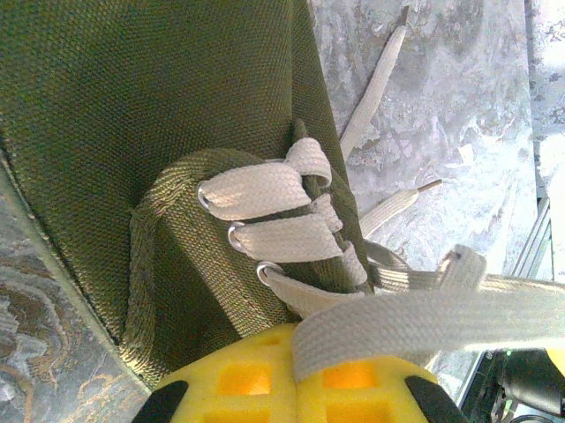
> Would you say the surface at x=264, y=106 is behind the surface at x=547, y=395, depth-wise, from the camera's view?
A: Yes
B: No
B
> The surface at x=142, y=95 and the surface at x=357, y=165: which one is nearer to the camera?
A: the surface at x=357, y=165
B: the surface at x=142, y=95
B
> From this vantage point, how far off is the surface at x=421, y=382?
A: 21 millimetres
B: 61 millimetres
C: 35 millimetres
B
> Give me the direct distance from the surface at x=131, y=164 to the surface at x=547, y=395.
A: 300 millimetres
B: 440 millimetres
B
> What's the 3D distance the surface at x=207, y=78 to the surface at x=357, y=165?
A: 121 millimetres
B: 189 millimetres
A
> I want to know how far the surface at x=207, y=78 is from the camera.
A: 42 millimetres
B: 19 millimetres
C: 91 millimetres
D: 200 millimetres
C
